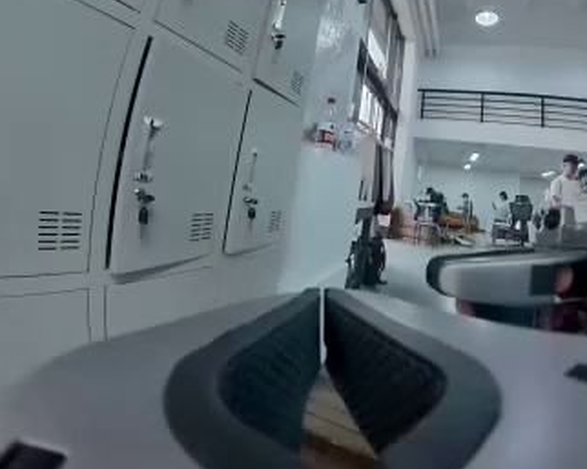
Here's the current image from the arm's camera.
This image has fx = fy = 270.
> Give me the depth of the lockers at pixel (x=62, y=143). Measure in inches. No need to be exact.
13in
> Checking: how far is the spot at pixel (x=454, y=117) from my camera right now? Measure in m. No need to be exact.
4.46m
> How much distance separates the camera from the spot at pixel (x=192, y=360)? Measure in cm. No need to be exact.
7cm
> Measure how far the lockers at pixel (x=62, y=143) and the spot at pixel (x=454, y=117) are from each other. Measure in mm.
5759mm
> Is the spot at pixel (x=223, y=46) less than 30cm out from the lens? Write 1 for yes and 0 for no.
0
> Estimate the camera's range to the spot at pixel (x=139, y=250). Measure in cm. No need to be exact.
49cm
